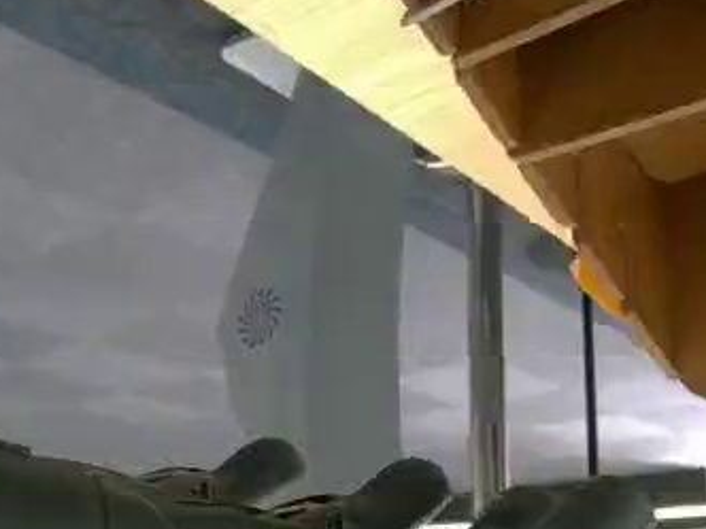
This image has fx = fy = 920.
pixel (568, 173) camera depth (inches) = 8.3
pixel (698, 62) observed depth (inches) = 6.9
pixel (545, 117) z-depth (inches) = 7.7
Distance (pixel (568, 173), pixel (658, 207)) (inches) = 2.0
